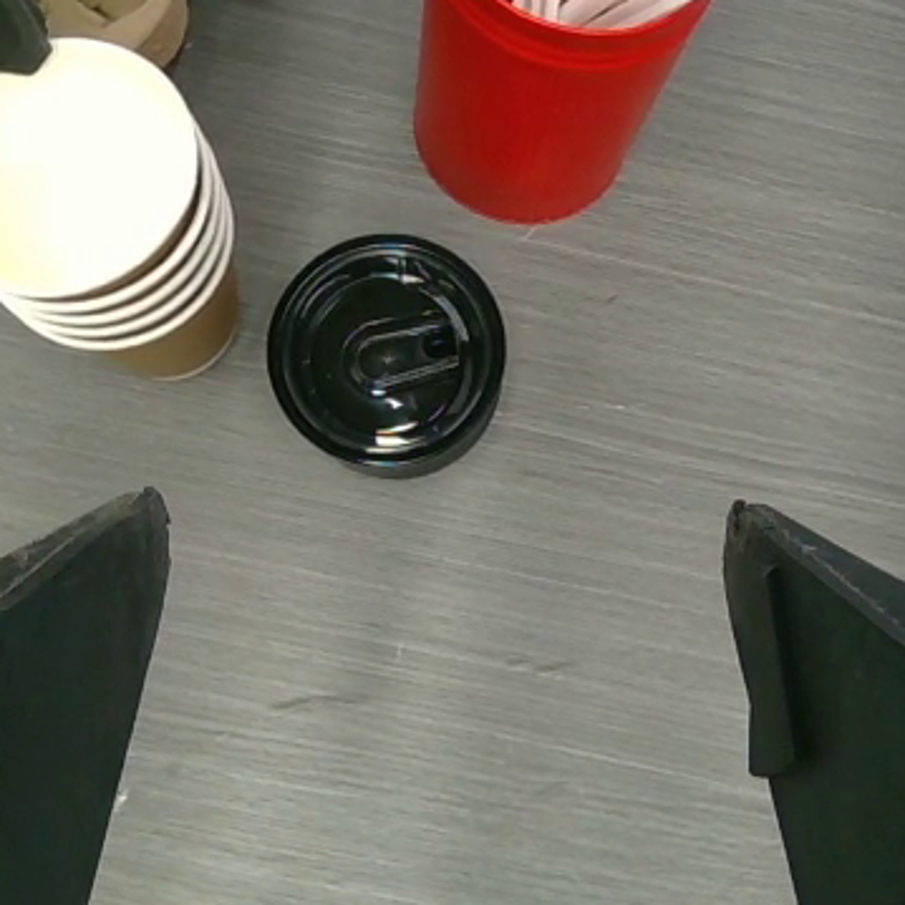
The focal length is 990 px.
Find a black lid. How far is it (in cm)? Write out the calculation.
Location: (386, 344)
Edges: (273, 325), (501, 382)
Apparent span = √((501 − 273)² + (382 − 325)²) = 235 px
True span ≈ 8.9 cm
Depth = focal length × true span / apparent span = 990 × 8.9 / 235 = 37.5 cm
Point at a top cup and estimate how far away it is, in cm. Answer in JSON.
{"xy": [56, 177], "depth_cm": 31.5}
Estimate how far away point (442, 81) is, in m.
0.40
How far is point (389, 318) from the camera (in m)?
0.39
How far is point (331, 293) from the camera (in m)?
0.38
